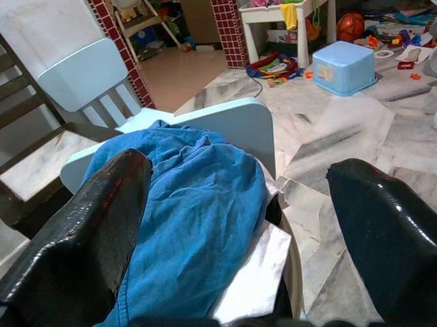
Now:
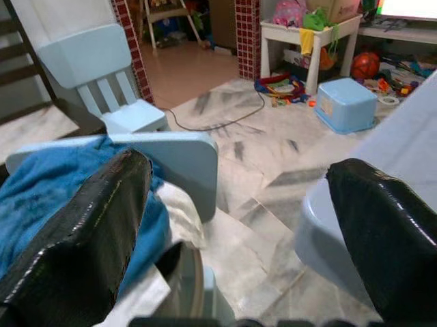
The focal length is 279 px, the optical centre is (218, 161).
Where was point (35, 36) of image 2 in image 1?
[32, 66]
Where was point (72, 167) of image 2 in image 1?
[150, 146]
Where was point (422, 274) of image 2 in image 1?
on the gripper
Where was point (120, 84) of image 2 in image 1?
[122, 97]
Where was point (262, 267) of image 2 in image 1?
[312, 237]
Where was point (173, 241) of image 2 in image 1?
[271, 193]
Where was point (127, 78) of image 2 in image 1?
[127, 89]
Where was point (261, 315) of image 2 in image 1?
[326, 281]
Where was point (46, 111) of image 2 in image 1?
[60, 137]
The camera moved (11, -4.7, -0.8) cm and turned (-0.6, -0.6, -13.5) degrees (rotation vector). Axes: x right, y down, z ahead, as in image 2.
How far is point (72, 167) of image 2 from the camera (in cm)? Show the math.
Match in image 1: (150, 146)
Lens distortion: small
With the camera's turn undone = (150, 146) rotated by (0.6, 0.6, 13.5) degrees = (159, 128)
Parallax in x = 159 - 72 = 87 px
Pixels from centre = 159 - 218 = -59 px
Depth = (focal length · move right - pixels from centre · move ahead) / parallax = (279 · 11 - (-59) · (-0.8)) / 87 = (3069 - 47.2) / 87 = 3021.8 / 87 = 34.7 cm
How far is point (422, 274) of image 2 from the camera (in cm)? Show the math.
Match in image 1: it moves with the camera, so can't triangulate
Depth by eye ≈ 6.1 cm
